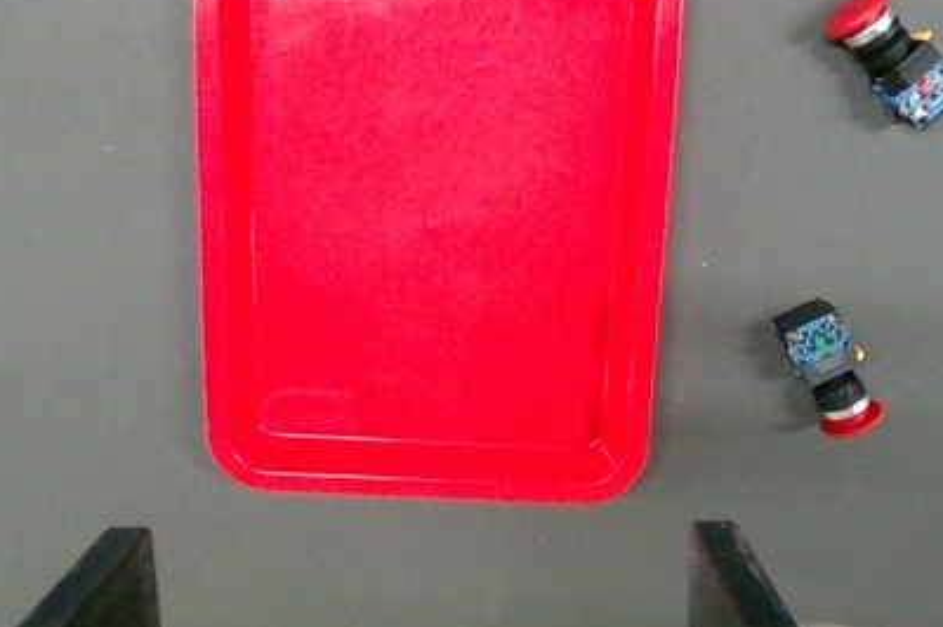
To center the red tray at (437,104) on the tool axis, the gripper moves 17mm left and 107mm up.
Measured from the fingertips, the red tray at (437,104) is 388mm away.
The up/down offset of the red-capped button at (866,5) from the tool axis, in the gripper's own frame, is 158mm up.
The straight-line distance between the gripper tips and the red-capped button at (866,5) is 432mm.
